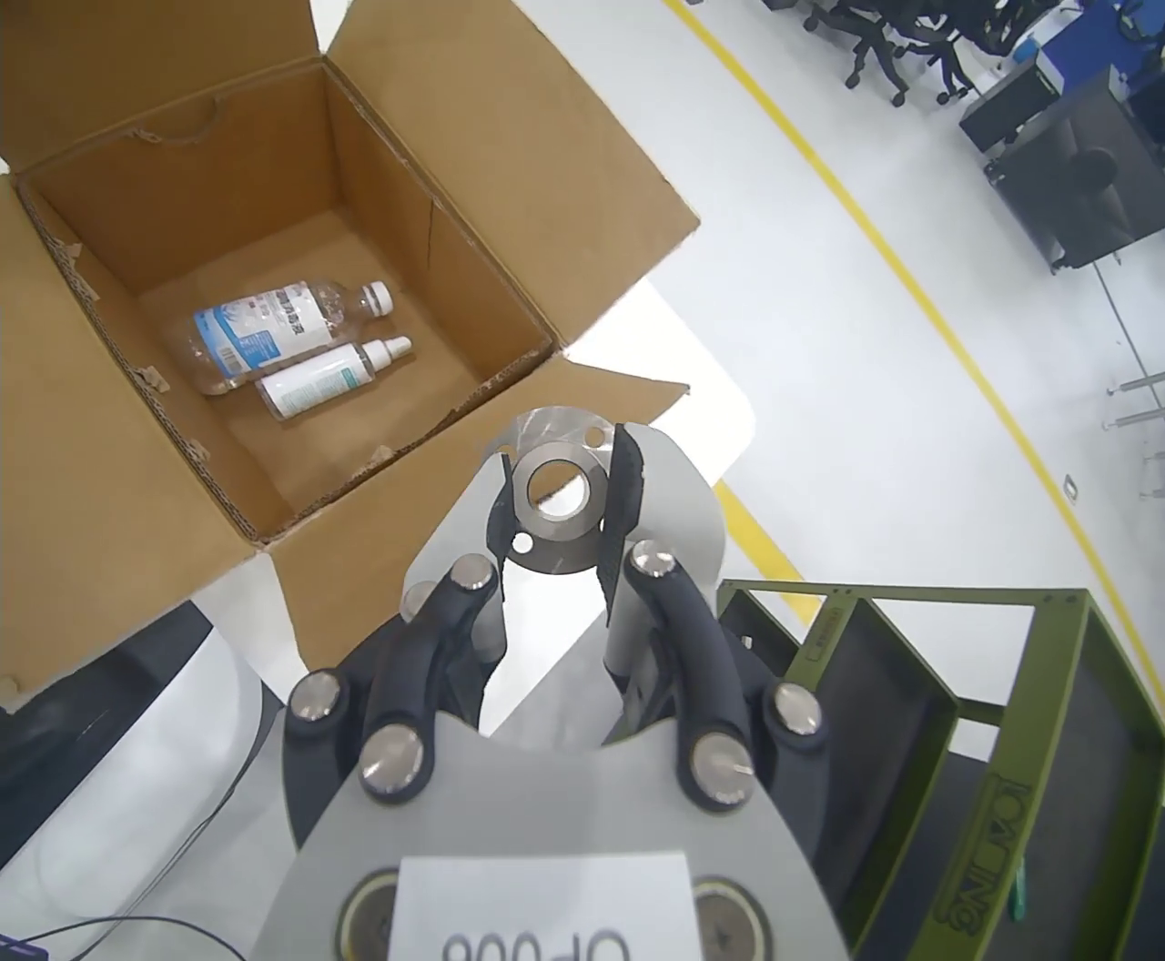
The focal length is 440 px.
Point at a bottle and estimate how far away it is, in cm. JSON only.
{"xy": [228, 345], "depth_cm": 35.1}
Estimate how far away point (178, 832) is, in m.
0.544
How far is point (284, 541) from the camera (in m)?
0.254
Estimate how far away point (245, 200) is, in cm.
38.2
